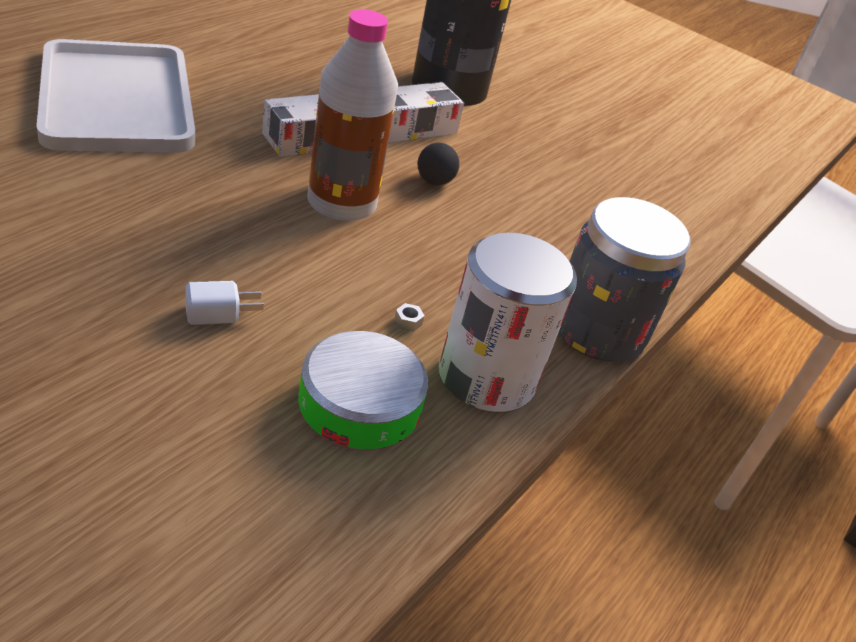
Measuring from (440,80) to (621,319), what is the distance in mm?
414

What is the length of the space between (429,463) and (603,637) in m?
0.93

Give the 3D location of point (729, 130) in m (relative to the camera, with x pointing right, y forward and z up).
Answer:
(0.361, 1.042, 0.228)

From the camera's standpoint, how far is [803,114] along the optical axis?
1.12 m

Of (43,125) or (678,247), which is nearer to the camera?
(678,247)

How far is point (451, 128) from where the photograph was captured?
0.90m

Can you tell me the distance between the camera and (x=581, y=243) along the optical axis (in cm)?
64.6

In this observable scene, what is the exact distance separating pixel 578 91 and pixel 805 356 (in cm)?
123.4

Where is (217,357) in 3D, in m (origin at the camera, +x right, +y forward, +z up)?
(-0.147, 0.610, -0.026)

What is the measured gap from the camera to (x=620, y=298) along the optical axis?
0.64 m

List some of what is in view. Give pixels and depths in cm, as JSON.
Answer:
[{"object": "ball", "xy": [438, 163], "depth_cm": 80.1}, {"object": "jar", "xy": [623, 277], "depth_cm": 62.5}]

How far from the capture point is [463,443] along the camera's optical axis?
592mm

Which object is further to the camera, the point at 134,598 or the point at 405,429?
the point at 405,429

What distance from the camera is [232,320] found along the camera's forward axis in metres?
0.63

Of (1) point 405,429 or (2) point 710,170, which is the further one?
(2) point 710,170

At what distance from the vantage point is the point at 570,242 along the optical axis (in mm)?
799

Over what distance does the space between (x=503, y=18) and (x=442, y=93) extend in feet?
0.36

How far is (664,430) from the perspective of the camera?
5.692ft
